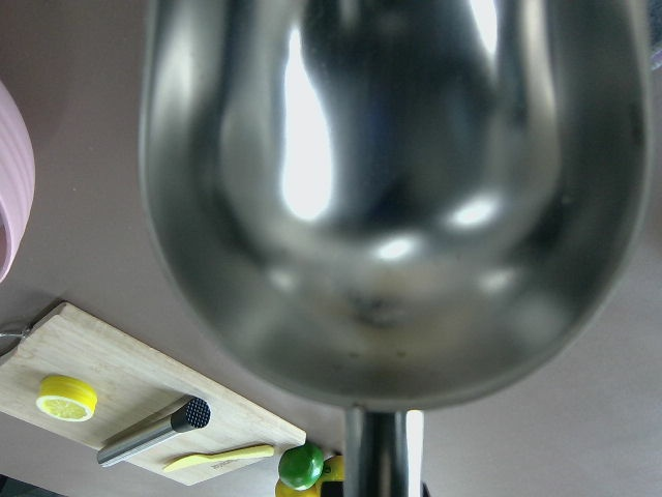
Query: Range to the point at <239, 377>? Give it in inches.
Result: I'd estimate 20.7 inches.
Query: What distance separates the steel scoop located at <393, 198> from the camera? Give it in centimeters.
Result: Close to 13.8 centimeters.
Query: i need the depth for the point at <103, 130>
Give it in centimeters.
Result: Somewhere near 32.3 centimeters.
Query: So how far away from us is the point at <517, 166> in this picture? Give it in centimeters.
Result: Depth: 14.6 centimeters.
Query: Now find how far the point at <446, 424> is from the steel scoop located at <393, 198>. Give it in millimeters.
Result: My estimate is 514 millimeters.
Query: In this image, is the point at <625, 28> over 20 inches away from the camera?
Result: No.
